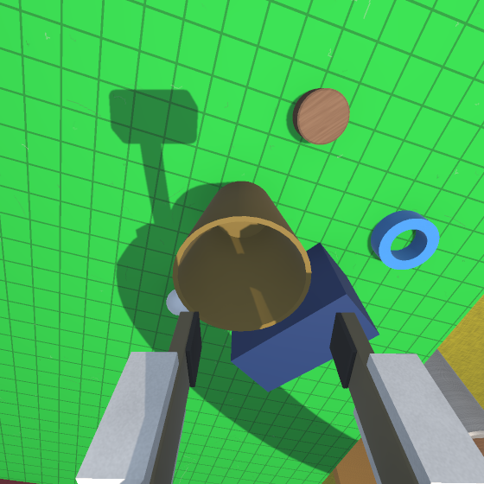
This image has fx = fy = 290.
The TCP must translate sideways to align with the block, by 3.4cm to the right.
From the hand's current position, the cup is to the left.
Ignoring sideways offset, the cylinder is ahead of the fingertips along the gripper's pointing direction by 12.2cm.
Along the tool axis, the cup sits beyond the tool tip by 10.5cm.
